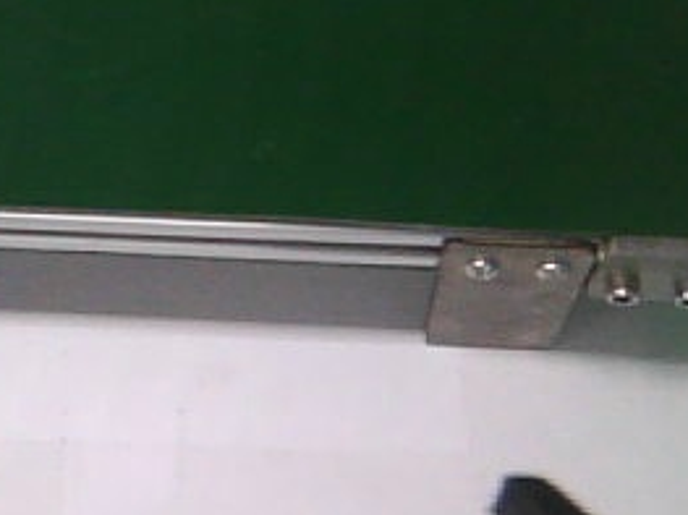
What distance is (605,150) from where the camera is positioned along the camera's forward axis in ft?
0.974

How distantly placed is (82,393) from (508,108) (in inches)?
5.37

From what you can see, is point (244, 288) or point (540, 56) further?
point (244, 288)

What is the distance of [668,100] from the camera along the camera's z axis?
302mm

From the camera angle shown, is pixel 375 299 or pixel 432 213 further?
pixel 375 299

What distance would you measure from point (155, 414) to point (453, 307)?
8.5 cm

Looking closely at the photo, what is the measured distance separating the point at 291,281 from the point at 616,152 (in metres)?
0.101

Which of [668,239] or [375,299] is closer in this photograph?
[668,239]

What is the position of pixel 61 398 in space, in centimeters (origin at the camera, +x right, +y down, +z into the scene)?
(-7.6, 3.8, 34.3)

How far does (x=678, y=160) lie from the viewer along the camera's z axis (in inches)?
11.68

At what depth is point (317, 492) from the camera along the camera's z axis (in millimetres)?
337

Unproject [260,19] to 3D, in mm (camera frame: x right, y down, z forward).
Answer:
(-20, -57, 307)

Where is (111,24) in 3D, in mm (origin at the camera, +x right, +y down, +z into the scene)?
(-56, -56, 305)

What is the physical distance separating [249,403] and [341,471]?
1.18 inches

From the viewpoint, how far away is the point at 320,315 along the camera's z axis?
13.96 inches

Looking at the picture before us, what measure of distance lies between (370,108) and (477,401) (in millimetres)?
92

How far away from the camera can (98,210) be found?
11.36 inches

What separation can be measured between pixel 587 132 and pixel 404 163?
42mm

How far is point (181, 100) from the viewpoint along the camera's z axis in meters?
0.299

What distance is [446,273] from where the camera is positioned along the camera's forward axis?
0.996ft

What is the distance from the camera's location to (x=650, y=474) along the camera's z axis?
0.342m
